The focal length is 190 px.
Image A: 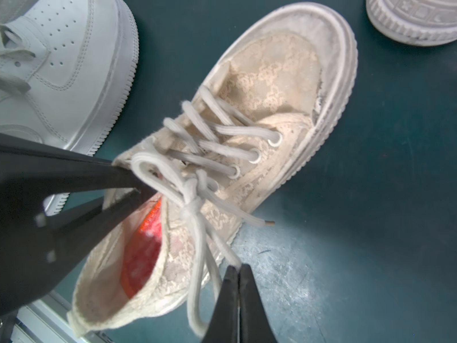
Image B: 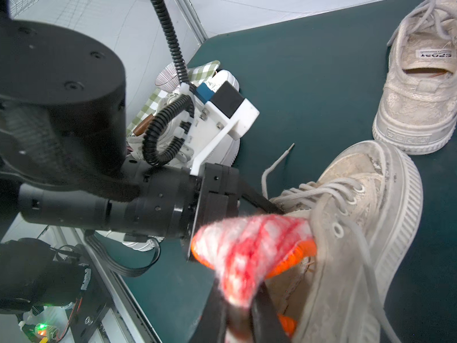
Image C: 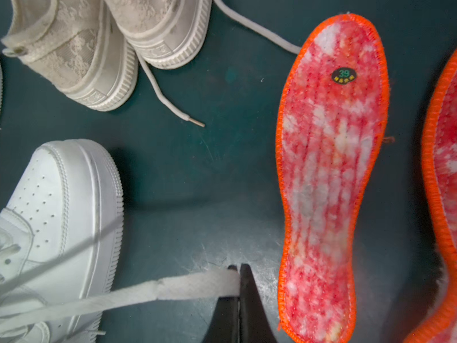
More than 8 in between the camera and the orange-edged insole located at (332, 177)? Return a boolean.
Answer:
false
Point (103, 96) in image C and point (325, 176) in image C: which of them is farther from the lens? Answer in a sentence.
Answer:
Point (103, 96) in image C is deeper.
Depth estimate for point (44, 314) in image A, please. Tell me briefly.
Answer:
Depth: 9.5 in.
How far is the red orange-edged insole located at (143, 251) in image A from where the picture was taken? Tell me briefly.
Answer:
Looks like 5.1 in.
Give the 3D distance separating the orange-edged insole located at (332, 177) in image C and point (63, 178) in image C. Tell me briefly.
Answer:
Just about 8.7 in.
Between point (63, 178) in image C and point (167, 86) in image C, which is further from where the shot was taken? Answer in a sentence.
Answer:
Point (167, 86) in image C is the farther one.
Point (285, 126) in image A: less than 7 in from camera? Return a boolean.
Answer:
true
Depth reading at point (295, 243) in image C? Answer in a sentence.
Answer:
The camera is 5.9 in from point (295, 243) in image C.
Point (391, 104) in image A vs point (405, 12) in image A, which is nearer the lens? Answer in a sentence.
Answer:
I'd say point (405, 12) in image A.
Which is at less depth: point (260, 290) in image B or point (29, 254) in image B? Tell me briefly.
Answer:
Looks like point (260, 290) in image B.
